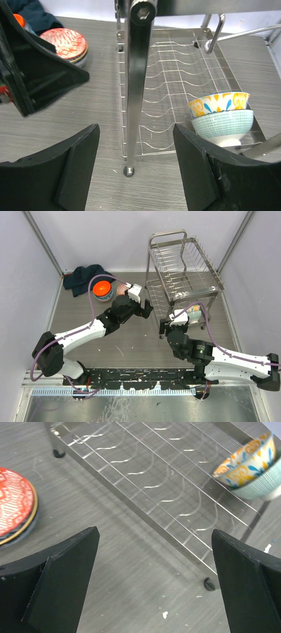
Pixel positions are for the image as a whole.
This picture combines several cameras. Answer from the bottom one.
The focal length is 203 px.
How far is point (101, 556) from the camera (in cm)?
34.0
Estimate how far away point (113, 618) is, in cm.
30.5
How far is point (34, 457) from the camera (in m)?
0.394
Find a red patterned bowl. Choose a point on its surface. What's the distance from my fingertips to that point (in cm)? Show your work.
Where the fingertips would meet: at (154, 533), depth ≈ 14.9 cm
Red patterned bowl: at (8, 507), depth ≈ 31.1 cm
Forward = object depth - fingertip depth = 31.1 - 14.9 = 16.2 cm
Right of the fingertips ≈ -23.0 cm
Down from the fingertips ≈ -2.1 cm
Straight-line distance = √(forward² + right² + down²) = √(16.2² + (-23.0)² + (-2.1)²) = 28.2 cm
